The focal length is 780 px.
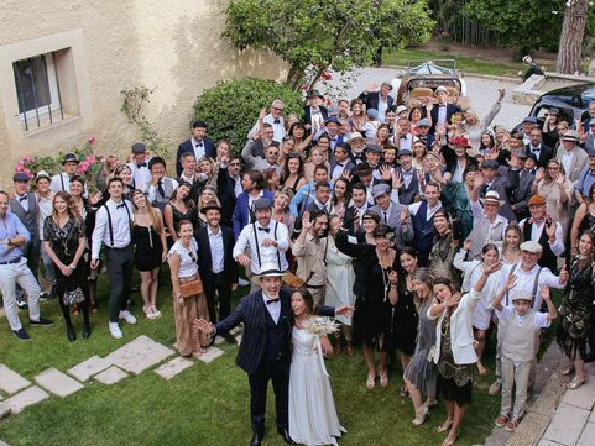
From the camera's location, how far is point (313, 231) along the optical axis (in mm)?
8679

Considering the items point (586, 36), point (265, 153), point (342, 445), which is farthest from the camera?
point (586, 36)

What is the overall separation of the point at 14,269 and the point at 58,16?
3887 millimetres

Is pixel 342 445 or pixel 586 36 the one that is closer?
pixel 342 445

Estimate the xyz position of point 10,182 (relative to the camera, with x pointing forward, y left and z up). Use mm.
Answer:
(10826, 3944, 562)

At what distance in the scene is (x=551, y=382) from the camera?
833 centimetres

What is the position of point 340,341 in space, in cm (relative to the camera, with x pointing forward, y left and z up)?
(950, -53, -144)

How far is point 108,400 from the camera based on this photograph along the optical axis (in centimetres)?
844

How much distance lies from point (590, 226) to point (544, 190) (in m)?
0.79

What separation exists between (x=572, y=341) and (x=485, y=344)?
1.10 m

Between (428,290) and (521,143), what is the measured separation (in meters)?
4.24

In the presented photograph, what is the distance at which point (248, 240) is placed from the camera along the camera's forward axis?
352 inches

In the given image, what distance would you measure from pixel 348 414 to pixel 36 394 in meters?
3.37

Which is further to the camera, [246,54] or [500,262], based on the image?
[246,54]

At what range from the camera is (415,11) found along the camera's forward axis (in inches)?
550

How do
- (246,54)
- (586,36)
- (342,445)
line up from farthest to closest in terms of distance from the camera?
1. (586,36)
2. (246,54)
3. (342,445)

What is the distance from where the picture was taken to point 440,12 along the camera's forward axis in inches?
1113

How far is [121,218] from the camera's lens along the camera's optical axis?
939cm

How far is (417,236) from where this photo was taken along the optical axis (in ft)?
30.3

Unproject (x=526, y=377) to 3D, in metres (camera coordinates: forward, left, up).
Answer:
(7.73, -2.27, -1.53)

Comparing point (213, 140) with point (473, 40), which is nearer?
point (213, 140)

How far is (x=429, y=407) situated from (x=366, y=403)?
2.20 ft

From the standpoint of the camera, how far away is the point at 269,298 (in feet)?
23.6
